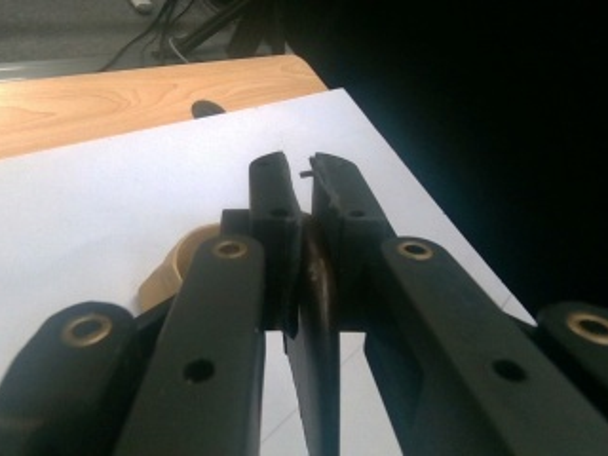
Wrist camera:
Please report the distance between the lens and the surface at (x=120, y=382). Answer in cm. Just the number. 5.5
Give me the range from the camera to the surface at (x=392, y=371). Answer in cm. Just the number. 7.6
The surface at (x=350, y=428) is how far from the surface at (x=360, y=388) (cm)? Just the number. 3.8
How much further from the lens than the surface at (x=293, y=65) is the surface at (x=464, y=124) (cm)? Just the number. 20.4
When you look at this picture and think about how far things are from the camera, which would you say is nearer, the surface at (x=407, y=333) or the surface at (x=360, y=388)? surface at (x=407, y=333)
Estimate the real-world distance between the surface at (x=407, y=333) and the surface at (x=120, y=382). Answer in cm. Just the number. 4.4
